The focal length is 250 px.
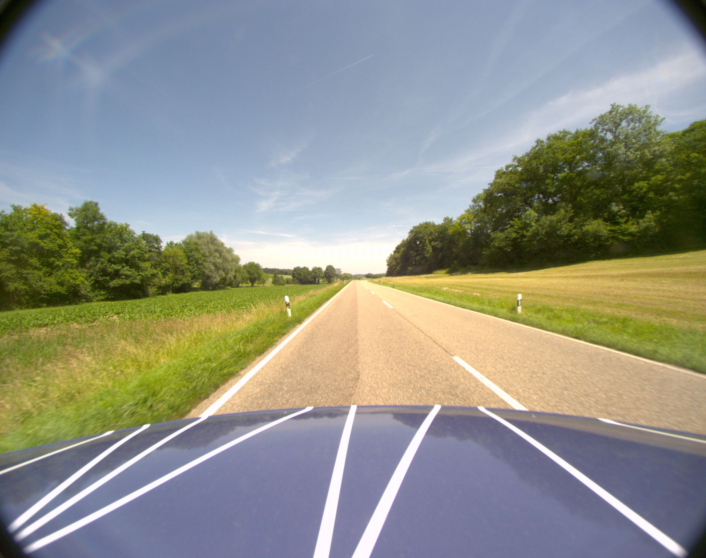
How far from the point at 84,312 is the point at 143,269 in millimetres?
31650

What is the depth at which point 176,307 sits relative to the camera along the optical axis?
26506 mm

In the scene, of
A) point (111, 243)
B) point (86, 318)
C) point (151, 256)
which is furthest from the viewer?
point (151, 256)

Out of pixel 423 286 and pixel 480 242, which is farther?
pixel 480 242

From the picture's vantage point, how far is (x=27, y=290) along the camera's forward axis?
107ft

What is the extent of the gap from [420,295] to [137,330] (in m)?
19.0

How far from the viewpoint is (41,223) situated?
117 feet

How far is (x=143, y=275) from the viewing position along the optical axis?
183ft

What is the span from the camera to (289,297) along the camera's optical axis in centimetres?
3307

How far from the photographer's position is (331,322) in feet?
30.8

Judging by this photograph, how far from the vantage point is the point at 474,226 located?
76262 millimetres

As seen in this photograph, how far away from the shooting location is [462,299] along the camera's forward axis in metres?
17.6

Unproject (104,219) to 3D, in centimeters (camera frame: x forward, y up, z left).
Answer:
(4447, 1109, 4489)

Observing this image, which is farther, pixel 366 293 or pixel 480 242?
pixel 480 242

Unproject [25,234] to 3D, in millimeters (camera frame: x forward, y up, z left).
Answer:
(31698, 6004, 42108)

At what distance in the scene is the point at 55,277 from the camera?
35.9 metres

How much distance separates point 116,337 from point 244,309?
13097 mm

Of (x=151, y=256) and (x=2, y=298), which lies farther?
(x=151, y=256)

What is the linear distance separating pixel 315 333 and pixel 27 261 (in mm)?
51742

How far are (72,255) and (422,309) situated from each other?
2098 inches

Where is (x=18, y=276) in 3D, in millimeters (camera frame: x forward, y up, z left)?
(31683, 715, 42901)

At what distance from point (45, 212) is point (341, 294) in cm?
4823

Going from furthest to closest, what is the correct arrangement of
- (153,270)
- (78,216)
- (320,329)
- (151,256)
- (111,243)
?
(151,256) → (153,270) → (111,243) → (78,216) → (320,329)
